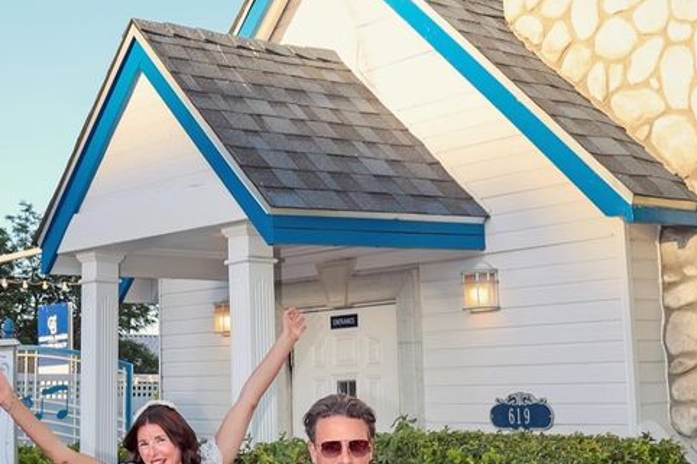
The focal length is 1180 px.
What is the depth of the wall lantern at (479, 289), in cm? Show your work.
Endpoints: (481, 269), (481, 313)
True span ≈ 28.8 cm
Apparent span = 313 - 269 = 44 px
Distance = focal length · true span / apparent span = 1180 · 28.8 / 44 = 772.4 cm
